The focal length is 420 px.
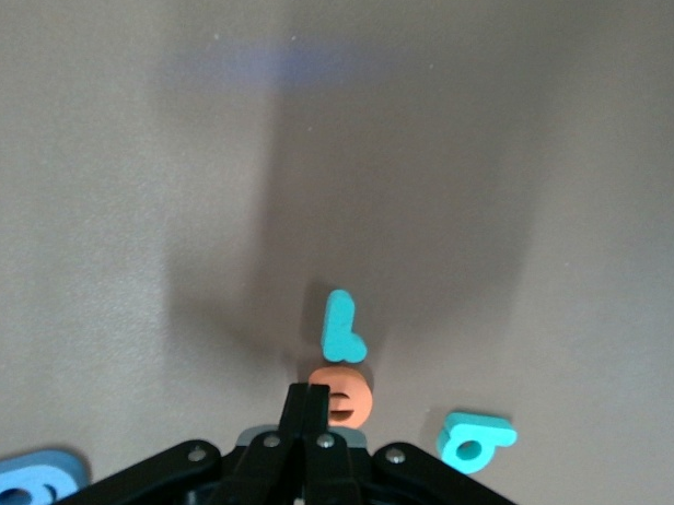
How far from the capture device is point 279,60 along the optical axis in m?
0.136

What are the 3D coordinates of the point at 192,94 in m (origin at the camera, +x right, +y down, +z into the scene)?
(-0.046, -0.050, 0.135)

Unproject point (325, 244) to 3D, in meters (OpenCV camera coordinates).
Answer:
(-0.004, -0.003, 0.154)

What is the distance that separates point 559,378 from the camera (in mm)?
185

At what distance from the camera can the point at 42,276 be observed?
0.142 meters

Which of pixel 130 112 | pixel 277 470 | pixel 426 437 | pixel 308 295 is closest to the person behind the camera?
pixel 277 470

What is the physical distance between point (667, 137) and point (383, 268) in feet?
0.405

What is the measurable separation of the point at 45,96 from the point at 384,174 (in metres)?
0.110

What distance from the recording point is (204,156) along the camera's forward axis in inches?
5.52

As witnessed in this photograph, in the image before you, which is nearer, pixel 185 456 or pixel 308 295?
pixel 185 456

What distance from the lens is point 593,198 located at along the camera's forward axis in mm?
165

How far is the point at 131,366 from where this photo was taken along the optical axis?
15.4 centimetres

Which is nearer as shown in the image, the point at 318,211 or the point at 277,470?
the point at 277,470

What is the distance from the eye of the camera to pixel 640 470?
20.7cm

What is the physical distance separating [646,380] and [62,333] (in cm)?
24.6

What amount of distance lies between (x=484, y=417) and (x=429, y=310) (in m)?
0.058

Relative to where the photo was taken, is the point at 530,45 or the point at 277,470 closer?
the point at 277,470

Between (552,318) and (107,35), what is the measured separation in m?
0.192

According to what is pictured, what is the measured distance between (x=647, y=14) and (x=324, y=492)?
18.8 centimetres

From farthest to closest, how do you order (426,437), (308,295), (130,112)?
(426,437) → (308,295) → (130,112)

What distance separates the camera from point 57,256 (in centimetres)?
14.1

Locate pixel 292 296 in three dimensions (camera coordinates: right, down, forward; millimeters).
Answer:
(-16, 16, 157)

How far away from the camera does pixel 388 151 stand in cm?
14.9
